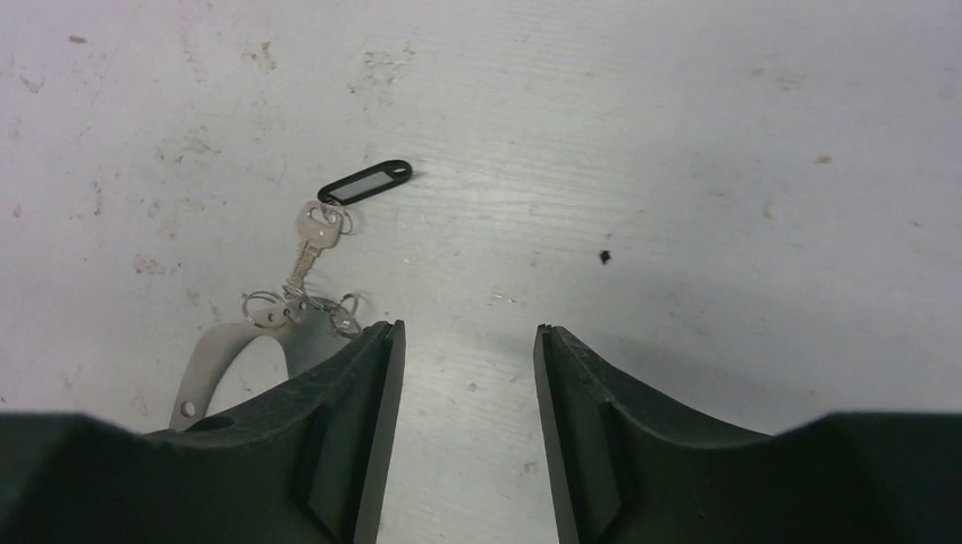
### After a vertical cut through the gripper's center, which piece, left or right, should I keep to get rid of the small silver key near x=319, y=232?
right

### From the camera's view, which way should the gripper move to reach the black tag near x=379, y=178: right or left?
left

